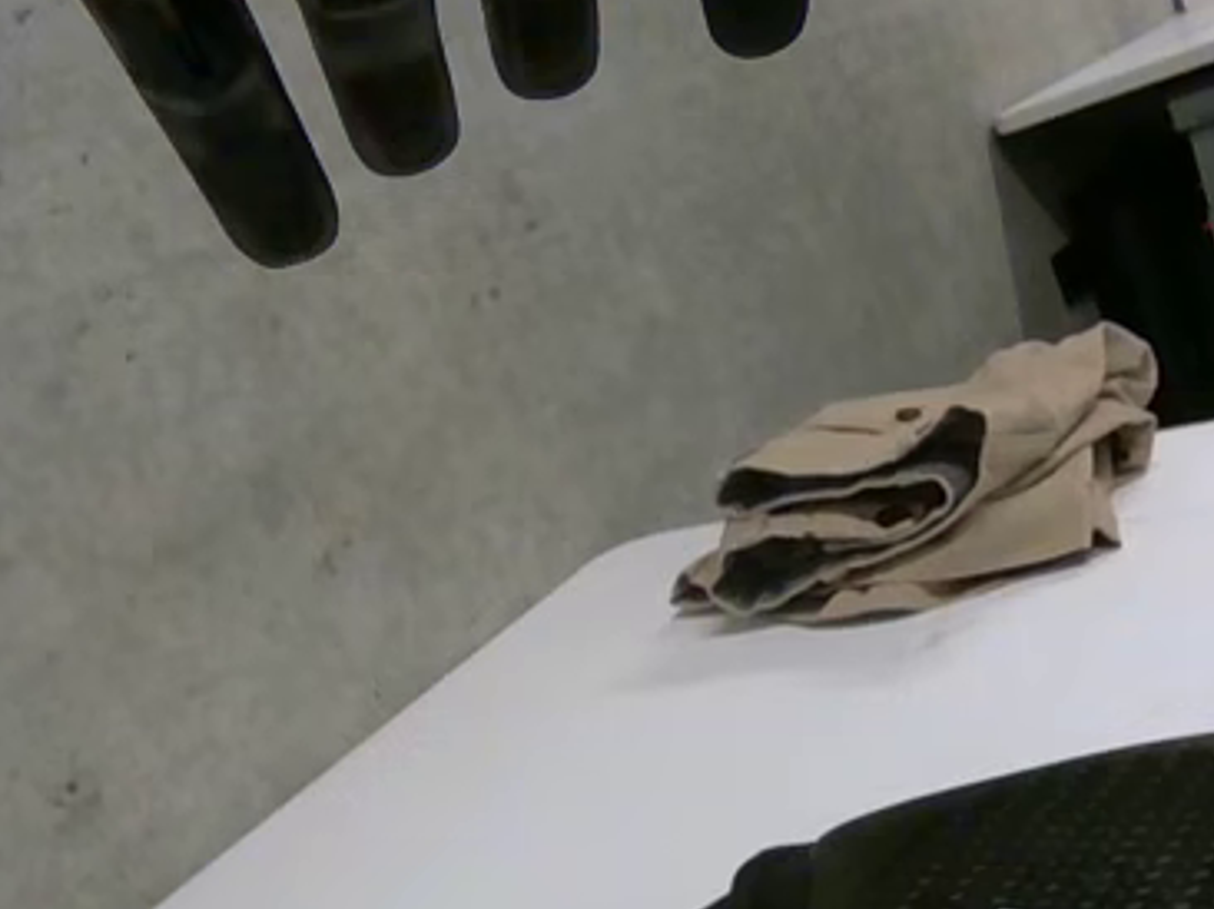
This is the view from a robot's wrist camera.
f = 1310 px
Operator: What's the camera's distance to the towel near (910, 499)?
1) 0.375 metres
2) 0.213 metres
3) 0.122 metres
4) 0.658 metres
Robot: 4)
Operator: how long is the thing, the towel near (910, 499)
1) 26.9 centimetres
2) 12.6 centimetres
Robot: 1)
